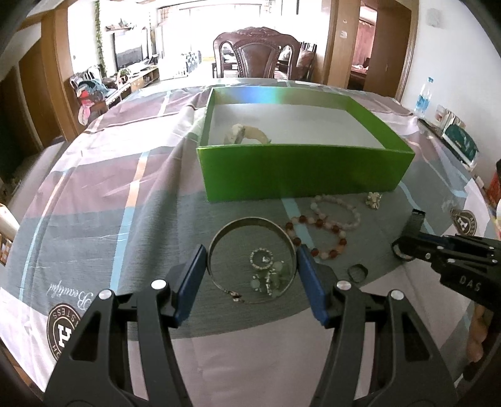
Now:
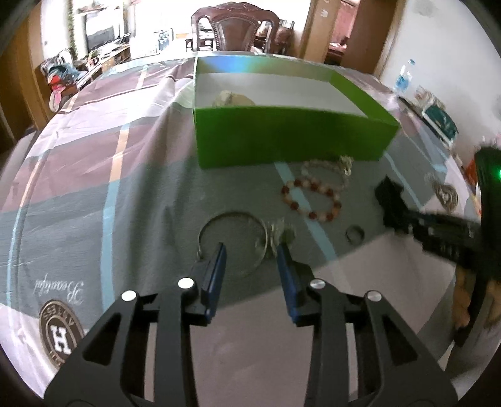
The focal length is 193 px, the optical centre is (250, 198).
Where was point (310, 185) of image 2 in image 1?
[316, 221]
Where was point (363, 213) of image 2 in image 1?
[369, 250]
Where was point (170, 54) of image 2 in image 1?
[194, 80]
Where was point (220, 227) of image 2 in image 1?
[221, 260]
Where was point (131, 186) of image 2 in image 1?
[144, 214]
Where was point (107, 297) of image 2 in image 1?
hidden
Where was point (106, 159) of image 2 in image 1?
[125, 184]
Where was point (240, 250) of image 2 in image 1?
[236, 283]
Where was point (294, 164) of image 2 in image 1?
[302, 199]
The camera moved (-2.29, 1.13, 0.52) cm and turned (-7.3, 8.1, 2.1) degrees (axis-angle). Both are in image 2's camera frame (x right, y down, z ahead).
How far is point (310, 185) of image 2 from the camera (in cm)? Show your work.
In image 1: (316, 221)
Lens distortion: small
Corrected for the turn = (316, 221) rotated by (7.3, -8.1, -2.1) degrees = (287, 194)
Parallax in x = 287 - 310 = -23 px
Pixels from centre = 287 - 250 = 37 px
Depth = (focal length * move right - pixels from centre * move ahead) / parallax = (193 * (-2.29) - 37 * 0.52) / (-23) = (-441.97 - 19.24) / (-23) = -461.21 / (-23) = 20.1 cm
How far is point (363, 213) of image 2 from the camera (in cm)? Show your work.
In image 1: (369, 250)
Lens distortion: too large to triangulate
Estimated depth ≈ 19.2 cm
